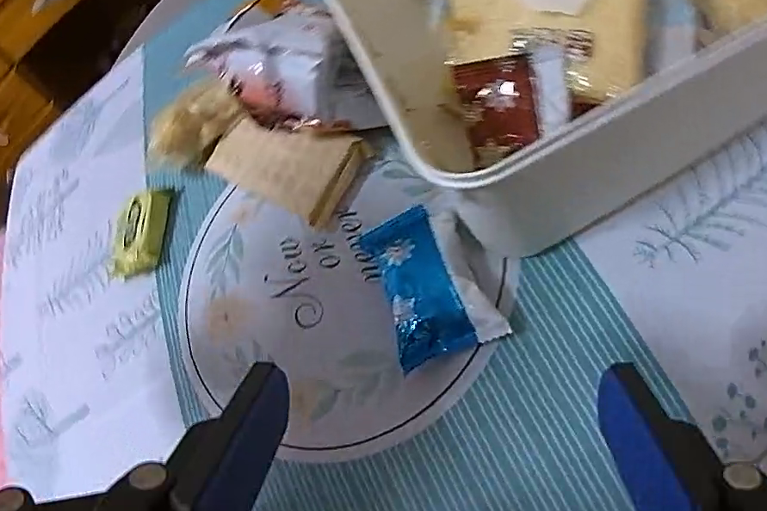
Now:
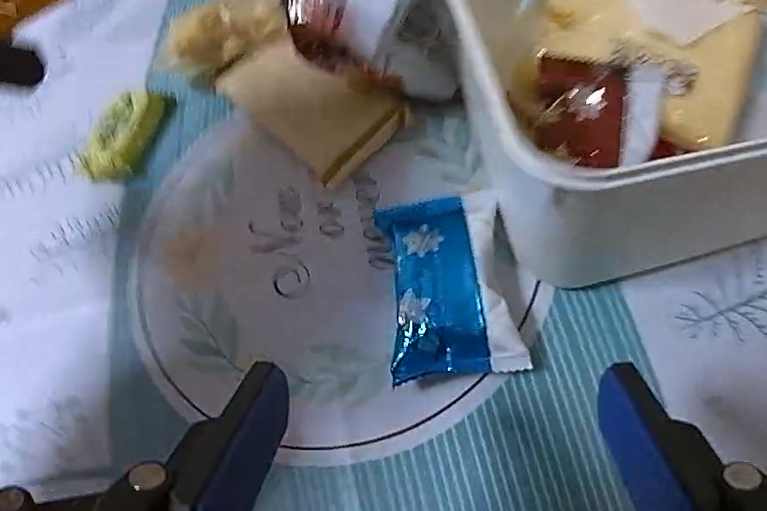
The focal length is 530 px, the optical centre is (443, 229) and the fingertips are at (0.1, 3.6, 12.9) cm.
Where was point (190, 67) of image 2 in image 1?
[179, 159]
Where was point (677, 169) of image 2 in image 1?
[585, 129]
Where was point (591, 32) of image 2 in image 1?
[491, 30]
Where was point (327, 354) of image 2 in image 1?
[350, 364]
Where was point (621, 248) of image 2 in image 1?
[566, 208]
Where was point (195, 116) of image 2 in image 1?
[196, 199]
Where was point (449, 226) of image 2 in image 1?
[418, 233]
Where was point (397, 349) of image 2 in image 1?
[400, 345]
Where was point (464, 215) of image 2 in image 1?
[428, 220]
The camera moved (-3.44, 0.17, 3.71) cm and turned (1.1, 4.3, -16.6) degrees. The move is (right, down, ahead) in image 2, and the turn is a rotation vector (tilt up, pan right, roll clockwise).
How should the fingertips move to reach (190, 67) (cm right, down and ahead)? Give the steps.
Match in image 1: (179, 159)
Lens distortion: too large to triangulate
Estimated depth ~ 28.6 cm
Right of the camera ~ -15.4 cm
Down from the camera ~ -9.9 cm
From the fingertips = (right, down, depth) - fingertips = (-15.4, -9.9, 28.6) - (0.1, 3.6, 12.9) = (-15.5, -13.5, 15.7) cm
If I closed now, would that point be between the fingertips? no
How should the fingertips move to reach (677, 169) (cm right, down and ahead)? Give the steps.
Match in image 1: (585, 129)
Lens distortion: too large to triangulate
Estimated depth ~ 14.2 cm
Right of the camera ~ 6.8 cm
Down from the camera ~ -1.8 cm
From the fingertips = (right, down, depth) - fingertips = (6.8, -1.8, 14.2) - (0.1, 3.6, 12.9) = (6.7, -5.4, 1.3) cm
If I closed now, would that point be between the fingertips? no
